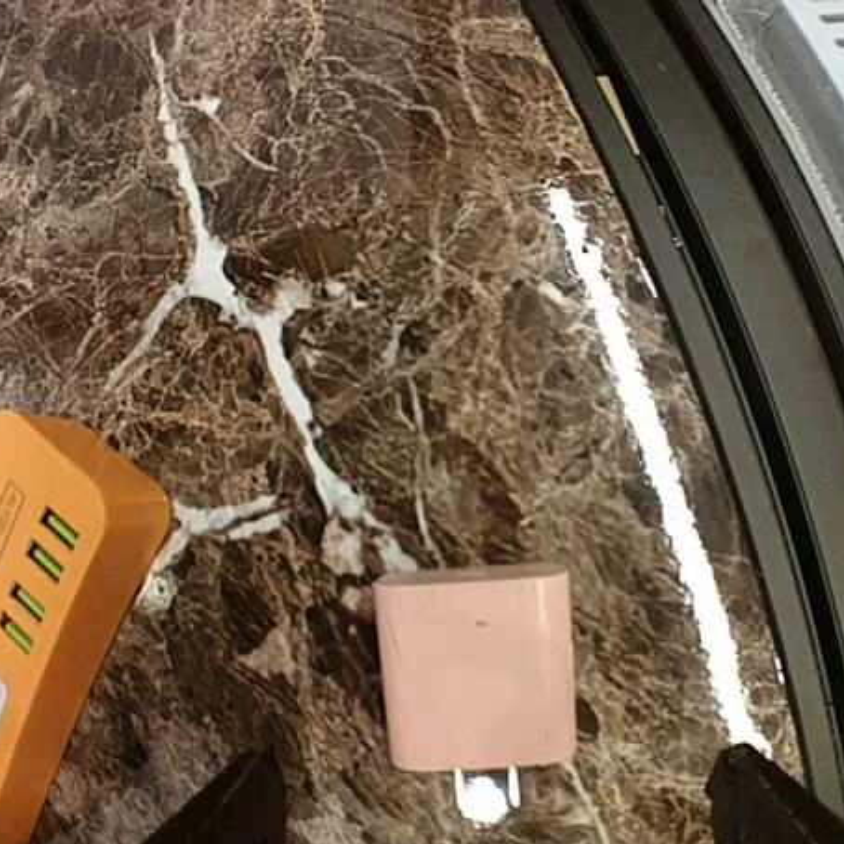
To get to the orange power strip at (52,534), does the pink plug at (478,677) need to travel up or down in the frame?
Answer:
Up
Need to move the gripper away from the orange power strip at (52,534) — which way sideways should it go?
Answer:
Right
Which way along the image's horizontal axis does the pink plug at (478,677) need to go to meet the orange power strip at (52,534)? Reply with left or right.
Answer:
Left
